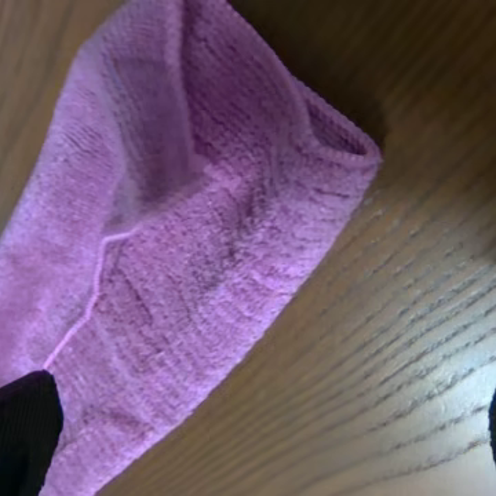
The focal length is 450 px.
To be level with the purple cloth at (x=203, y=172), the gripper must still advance 6 cm.
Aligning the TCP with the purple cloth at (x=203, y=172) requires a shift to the left.
